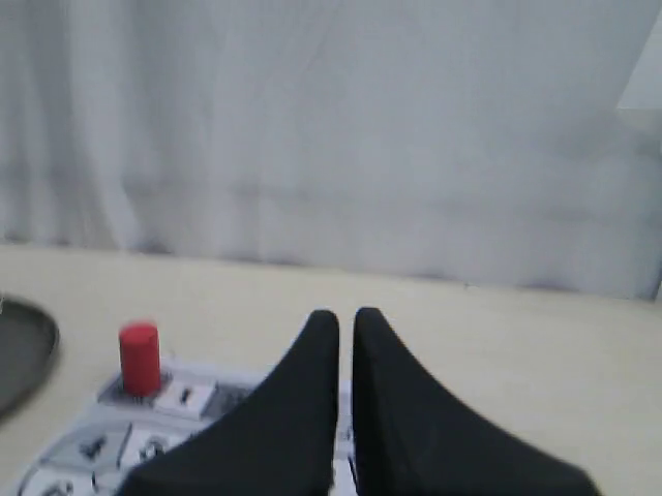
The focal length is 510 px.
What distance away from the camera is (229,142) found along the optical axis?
27.75 inches

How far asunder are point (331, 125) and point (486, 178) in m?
0.22

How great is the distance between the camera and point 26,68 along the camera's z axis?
27.43 inches

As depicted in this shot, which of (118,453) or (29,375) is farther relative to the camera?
(29,375)

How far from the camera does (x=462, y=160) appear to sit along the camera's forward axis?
680mm

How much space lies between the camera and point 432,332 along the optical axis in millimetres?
609

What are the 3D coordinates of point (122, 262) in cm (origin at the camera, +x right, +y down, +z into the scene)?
(-30.1, 5.1, 74.4)

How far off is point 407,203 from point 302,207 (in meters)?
0.15

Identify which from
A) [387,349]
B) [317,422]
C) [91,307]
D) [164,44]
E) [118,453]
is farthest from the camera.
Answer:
[164,44]

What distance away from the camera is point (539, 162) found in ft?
2.20

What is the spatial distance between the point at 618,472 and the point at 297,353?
0.44 m

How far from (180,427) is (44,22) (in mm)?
554

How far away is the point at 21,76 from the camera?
0.70 m

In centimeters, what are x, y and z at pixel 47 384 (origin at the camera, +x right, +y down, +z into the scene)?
(-26.6, 14.8, 48.5)

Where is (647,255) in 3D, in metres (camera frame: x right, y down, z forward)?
(0.430, 0.038, 0.698)

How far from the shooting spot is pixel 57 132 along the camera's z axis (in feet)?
2.38

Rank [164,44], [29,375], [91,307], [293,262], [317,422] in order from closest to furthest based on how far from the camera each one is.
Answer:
1. [317,422]
2. [29,375]
3. [91,307]
4. [164,44]
5. [293,262]

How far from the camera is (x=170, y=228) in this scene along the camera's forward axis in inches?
29.88

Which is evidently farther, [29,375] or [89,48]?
[89,48]

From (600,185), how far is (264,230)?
0.46 m

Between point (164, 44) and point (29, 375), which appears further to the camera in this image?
point (164, 44)

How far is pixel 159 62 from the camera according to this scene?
677 mm

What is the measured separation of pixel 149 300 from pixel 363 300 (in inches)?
10.77
